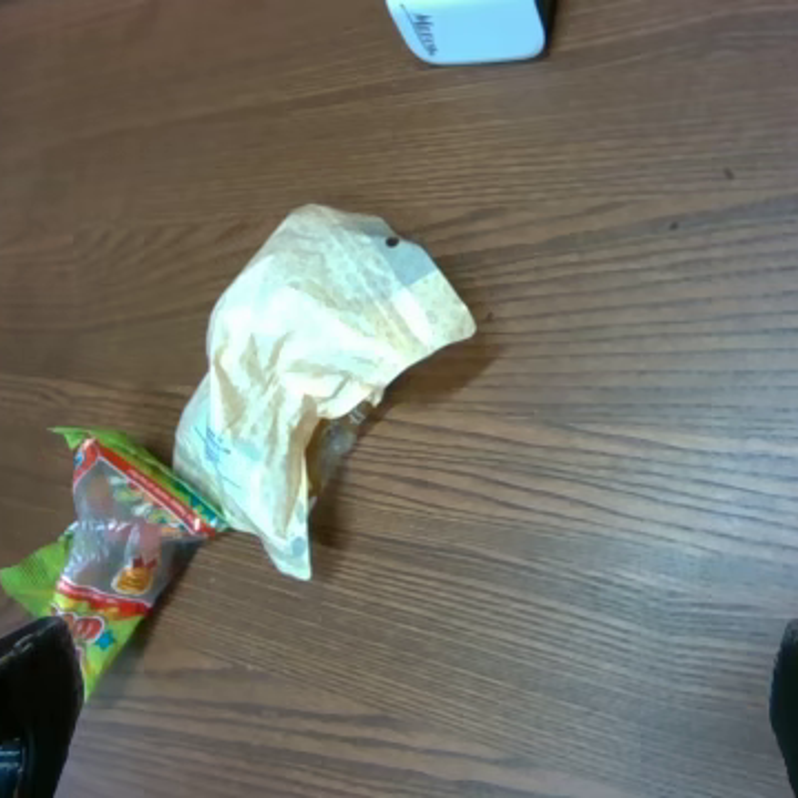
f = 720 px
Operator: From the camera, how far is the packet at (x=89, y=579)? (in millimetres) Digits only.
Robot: 409
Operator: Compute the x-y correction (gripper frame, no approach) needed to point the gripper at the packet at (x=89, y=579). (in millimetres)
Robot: left by 192, down by 195
